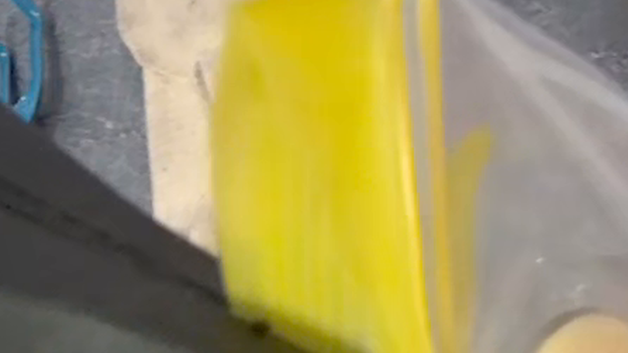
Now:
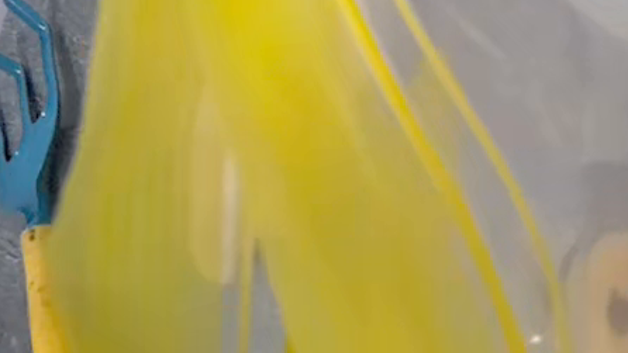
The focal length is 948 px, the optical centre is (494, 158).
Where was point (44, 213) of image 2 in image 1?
hidden
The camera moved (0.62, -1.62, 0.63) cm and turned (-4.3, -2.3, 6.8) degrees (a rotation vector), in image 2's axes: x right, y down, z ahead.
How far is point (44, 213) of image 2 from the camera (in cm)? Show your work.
Same point in image 1: hidden, so can't triangulate
Depth by eye ~ 45.7 cm
